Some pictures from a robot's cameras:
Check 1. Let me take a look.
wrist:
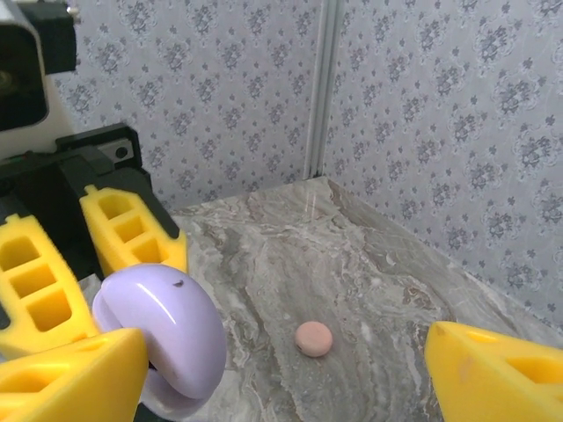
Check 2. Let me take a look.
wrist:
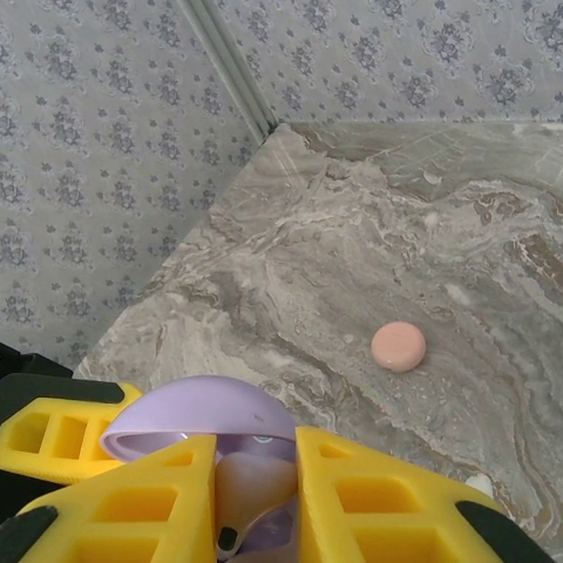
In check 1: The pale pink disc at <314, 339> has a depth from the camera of four hundred forty-five millimetres.
